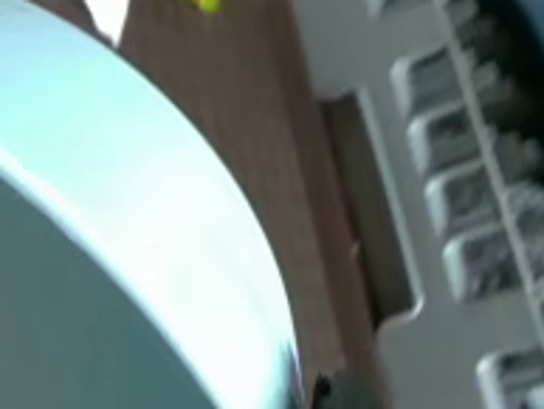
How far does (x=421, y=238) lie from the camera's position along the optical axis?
0.57 meters

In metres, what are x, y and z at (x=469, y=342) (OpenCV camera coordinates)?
(0.116, 0.080, 0.550)

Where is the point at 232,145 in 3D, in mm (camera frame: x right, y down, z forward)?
(-21, -32, 490)

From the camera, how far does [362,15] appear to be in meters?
0.59

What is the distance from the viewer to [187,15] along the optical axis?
1.609ft

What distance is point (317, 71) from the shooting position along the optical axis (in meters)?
0.60

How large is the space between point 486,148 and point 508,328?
107mm

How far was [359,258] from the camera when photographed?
1.923 ft

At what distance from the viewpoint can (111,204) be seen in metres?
0.08

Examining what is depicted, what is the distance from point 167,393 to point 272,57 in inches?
17.82

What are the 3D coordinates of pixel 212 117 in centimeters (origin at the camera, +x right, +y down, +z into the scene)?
(-3.1, -4.7, 48.2)

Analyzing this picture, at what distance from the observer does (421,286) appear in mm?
564

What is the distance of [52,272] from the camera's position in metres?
0.13

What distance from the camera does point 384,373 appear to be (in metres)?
0.56

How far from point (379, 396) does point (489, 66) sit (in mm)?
285
